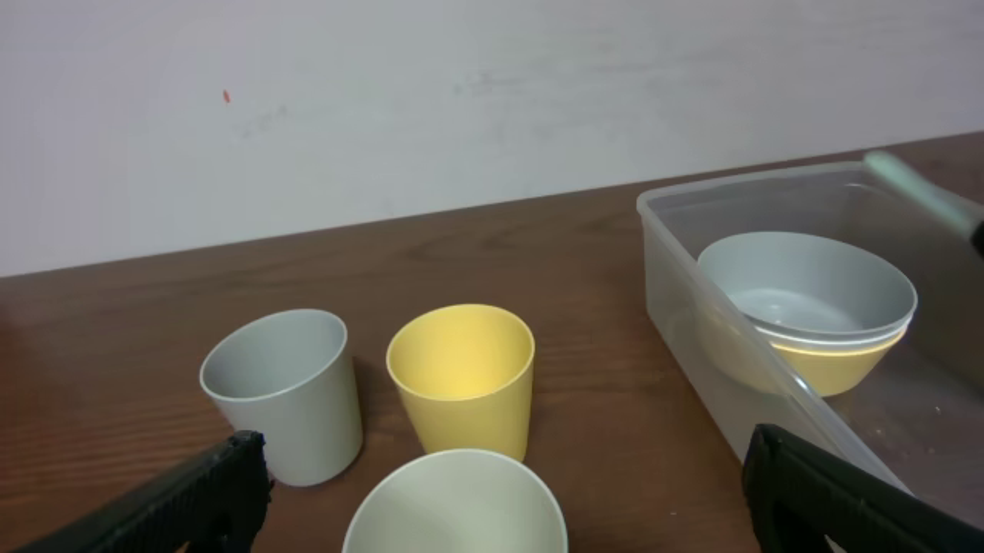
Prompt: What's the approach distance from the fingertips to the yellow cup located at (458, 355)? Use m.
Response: Around 0.18m to go.

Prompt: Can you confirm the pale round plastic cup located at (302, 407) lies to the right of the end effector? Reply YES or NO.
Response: NO

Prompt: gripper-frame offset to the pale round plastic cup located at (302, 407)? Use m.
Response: Shift 0.10m to the left, 0.10m down and 0.13m forward.

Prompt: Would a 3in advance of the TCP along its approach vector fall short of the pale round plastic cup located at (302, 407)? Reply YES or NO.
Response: YES

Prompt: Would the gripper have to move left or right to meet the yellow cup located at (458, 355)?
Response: The yellow cup located at (458, 355)? left.

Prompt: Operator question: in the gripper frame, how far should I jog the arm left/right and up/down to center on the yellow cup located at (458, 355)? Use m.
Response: In the tool frame, pointing the fingers straight at the yellow cup located at (458, 355) calls for a shift of 0.02m to the left and 0.10m down.

